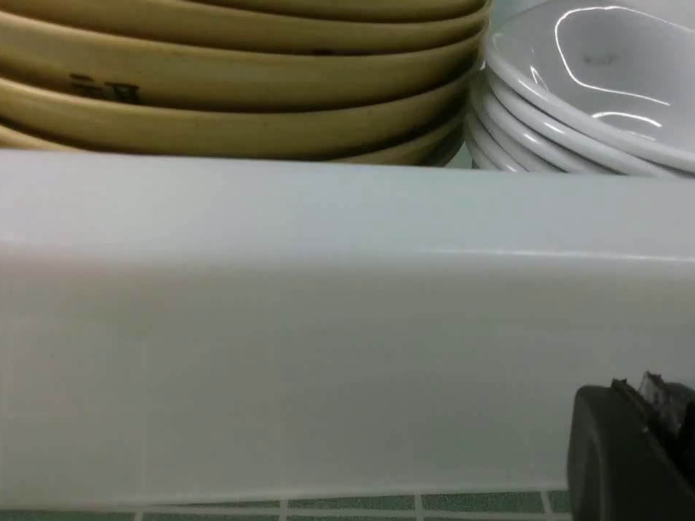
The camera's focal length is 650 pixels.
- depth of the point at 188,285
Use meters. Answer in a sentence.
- In camera coordinates, the point at 188,285 has a depth of 0.119 meters.
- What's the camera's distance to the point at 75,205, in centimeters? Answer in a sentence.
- From the lens, the point at 75,205 is about 12.1 centimeters away.
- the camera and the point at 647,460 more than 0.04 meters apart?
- Yep.
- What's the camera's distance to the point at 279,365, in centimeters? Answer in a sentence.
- The point at 279,365 is at a depth of 13.8 centimeters.
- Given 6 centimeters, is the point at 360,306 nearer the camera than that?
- Nope.
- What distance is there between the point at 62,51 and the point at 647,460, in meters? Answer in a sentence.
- The real-world distance between the point at 62,51 and the point at 647,460 is approximately 0.173 meters.
